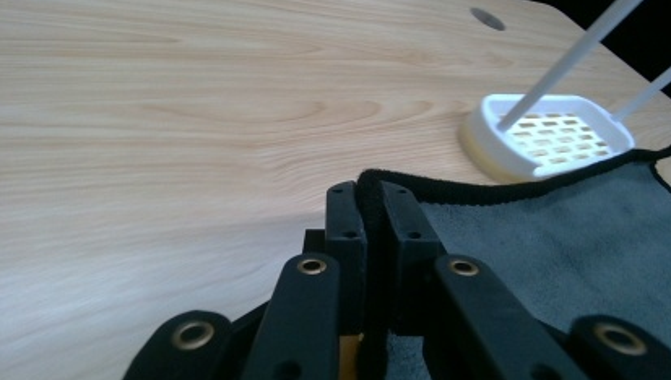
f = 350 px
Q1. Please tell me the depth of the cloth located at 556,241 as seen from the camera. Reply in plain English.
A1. The z-distance from the camera to the cloth located at 556,241 is 0.22 m.

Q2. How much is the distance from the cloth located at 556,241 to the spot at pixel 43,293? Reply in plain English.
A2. The 3D distance between the cloth located at 556,241 and the spot at pixel 43,293 comes to 0.25 m.

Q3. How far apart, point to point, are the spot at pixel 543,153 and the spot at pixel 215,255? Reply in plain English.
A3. The real-world distance between the spot at pixel 543,153 and the spot at pixel 215,255 is approximately 0.23 m.

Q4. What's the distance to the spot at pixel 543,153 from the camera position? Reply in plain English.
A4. From the lens, the spot at pixel 543,153 is about 0.25 m away.

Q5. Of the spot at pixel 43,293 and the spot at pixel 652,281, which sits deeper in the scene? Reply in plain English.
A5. Out of the spot at pixel 43,293 and the spot at pixel 652,281, the one further from the camera is the spot at pixel 652,281.

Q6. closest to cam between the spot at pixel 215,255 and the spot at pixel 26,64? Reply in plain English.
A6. Between the spot at pixel 215,255 and the spot at pixel 26,64, the one closer to the camera is the spot at pixel 215,255.

